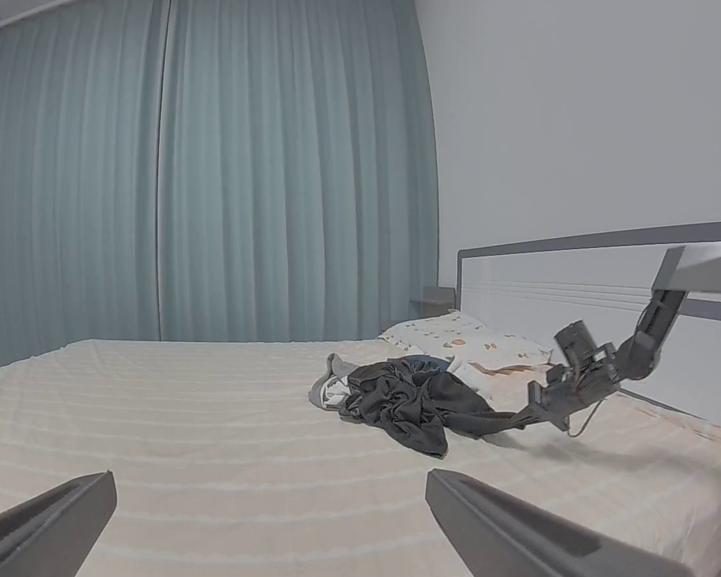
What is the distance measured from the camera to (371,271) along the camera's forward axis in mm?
2071

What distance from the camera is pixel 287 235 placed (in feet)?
6.323

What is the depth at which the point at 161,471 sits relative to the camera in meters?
0.442

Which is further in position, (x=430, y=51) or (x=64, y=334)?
(x=430, y=51)

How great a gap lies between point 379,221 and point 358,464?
5.575ft

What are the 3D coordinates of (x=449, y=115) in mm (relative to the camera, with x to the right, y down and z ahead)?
(548, -993, 1904)

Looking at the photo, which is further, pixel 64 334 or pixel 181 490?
pixel 64 334

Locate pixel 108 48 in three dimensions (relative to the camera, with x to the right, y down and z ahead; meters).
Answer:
(-1.551, -1.687, 1.585)

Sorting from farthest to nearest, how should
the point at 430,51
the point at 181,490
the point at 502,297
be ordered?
the point at 430,51 → the point at 502,297 → the point at 181,490

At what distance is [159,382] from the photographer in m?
0.870

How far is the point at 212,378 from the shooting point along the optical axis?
96.7cm

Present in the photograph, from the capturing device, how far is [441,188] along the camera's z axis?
2.086 meters

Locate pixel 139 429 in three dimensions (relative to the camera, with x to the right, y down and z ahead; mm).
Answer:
(-448, 297, 568)

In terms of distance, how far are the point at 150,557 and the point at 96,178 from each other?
2.173 m

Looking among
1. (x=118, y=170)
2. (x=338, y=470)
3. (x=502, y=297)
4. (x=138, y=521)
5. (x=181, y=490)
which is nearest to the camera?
(x=138, y=521)

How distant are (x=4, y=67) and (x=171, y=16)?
1388 millimetres

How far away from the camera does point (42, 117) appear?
1.488 metres

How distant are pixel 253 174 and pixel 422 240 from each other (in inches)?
43.26

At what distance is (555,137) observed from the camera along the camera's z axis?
3.740 feet

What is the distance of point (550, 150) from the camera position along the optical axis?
1175 millimetres

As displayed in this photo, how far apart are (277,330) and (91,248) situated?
1.275 meters

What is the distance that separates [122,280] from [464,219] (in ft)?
6.535

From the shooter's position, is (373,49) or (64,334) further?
(373,49)
